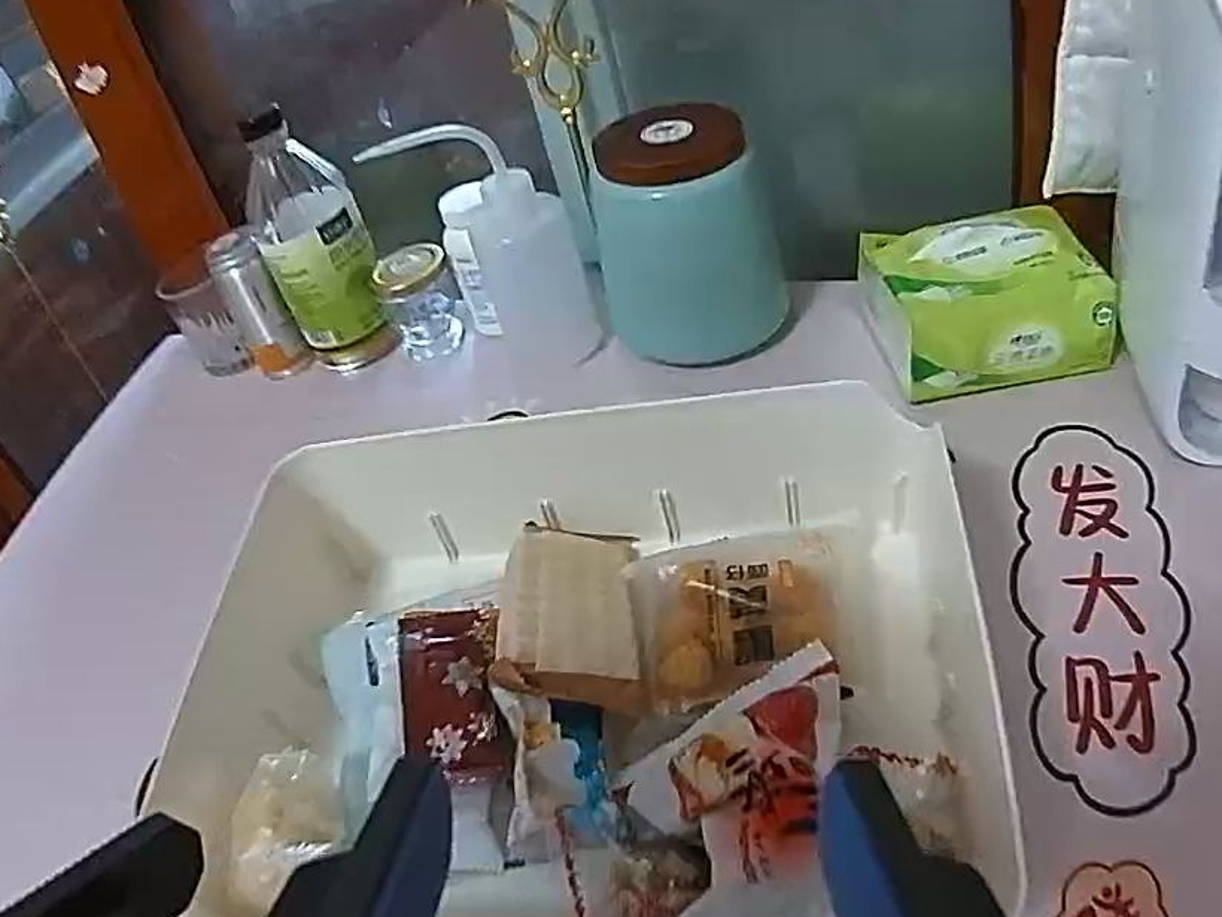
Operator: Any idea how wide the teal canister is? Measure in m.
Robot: 0.102 m
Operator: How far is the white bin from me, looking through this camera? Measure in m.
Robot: 0.468 m
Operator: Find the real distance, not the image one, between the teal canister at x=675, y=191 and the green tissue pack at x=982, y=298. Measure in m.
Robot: 0.175 m
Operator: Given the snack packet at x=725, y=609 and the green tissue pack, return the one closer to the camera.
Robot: the snack packet
